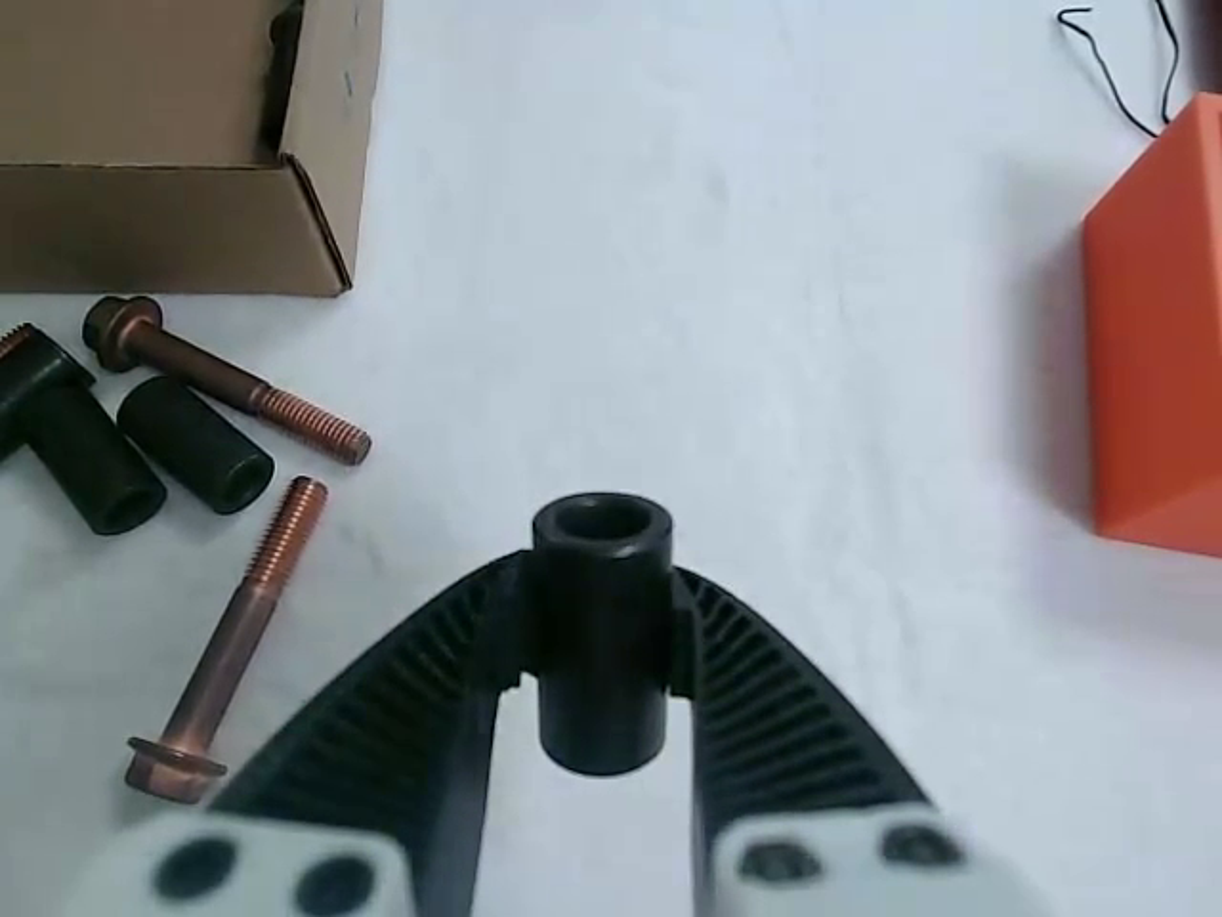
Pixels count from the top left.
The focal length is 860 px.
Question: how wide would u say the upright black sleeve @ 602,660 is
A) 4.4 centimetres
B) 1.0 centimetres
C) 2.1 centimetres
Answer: C

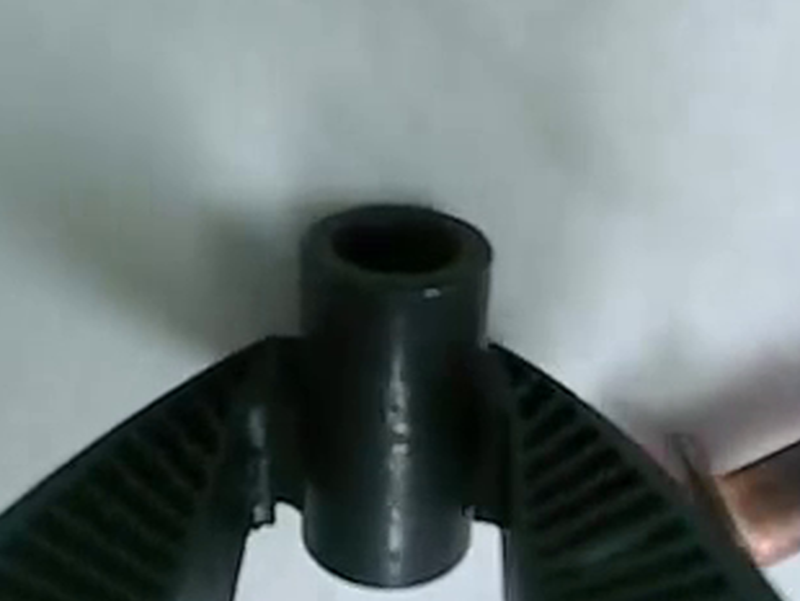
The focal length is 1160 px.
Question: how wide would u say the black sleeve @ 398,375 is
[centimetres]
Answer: 1.7 centimetres.

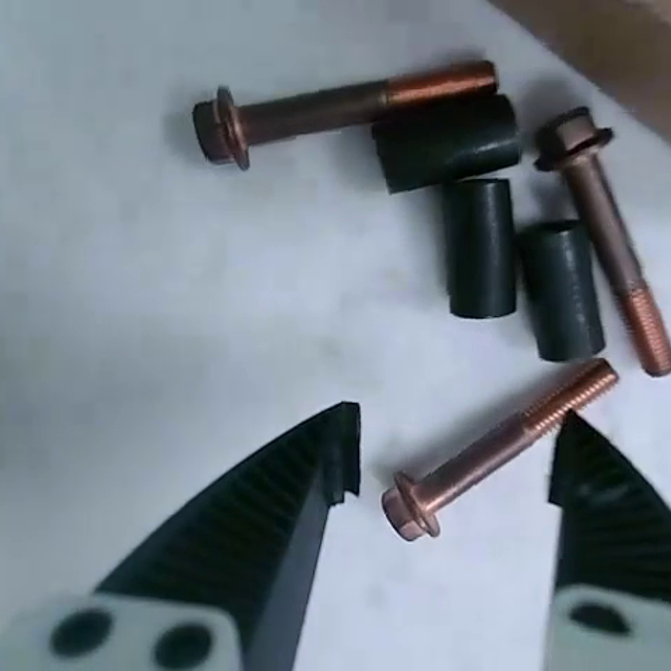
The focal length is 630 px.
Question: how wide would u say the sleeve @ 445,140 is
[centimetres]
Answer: 2.0 centimetres.

